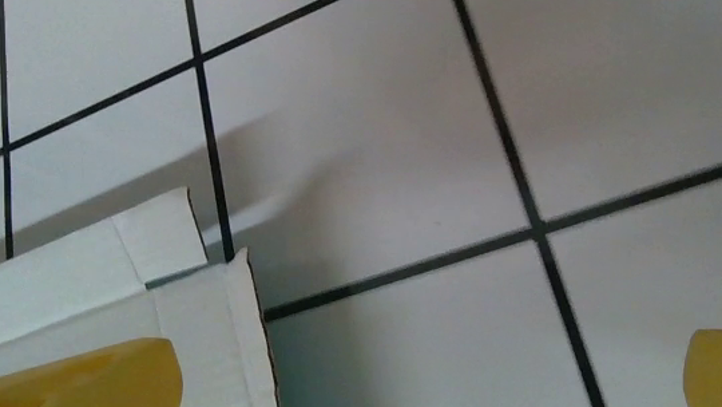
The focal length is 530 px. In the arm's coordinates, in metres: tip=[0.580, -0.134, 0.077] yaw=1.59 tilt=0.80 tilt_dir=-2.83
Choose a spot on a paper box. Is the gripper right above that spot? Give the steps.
Paper box: pixel (130, 276)
Where the gripper would land: (488, 349)
Error right in the picture ~ -0.124 m
Error up in the picture ~ 0.024 m
Picture right, in the arm's axes = (cos(yaw), sin(yaw)) = (cos(1.59), sin(1.59)) = (-0.019, 1.000)
Picture up, in the arm's axes = (-sin(yaw), cos(yaw)) = (-1.000, -0.019)
Move = error right * picture right + error up * picture up = -0.124 * (-0.019, 1.000) + 0.024 * (-1.000, -0.019) = (-0.022, -0.124) m
Goal = tip + move = (0.580, -0.134) + (-0.022, -0.124) = (0.558, -0.258) m
Distance to move = sqrt((-0.022)**2 + (-0.124)**2) = 0.126 m
Lined up (within 0.02 m)? 0.126 >= 0.02, so no
